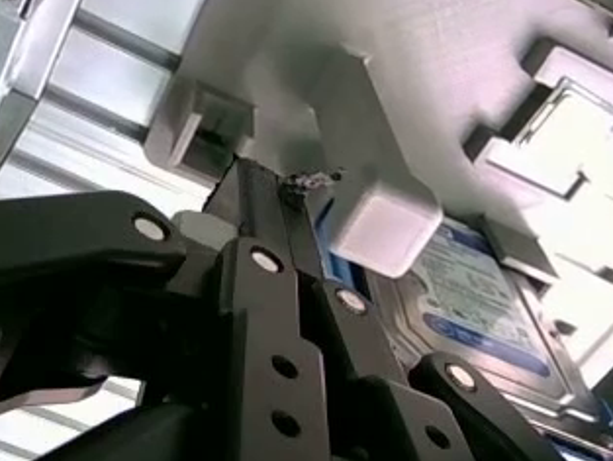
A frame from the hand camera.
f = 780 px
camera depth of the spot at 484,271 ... 0.365 metres
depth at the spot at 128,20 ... 0.349 metres
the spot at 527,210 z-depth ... 0.410 metres
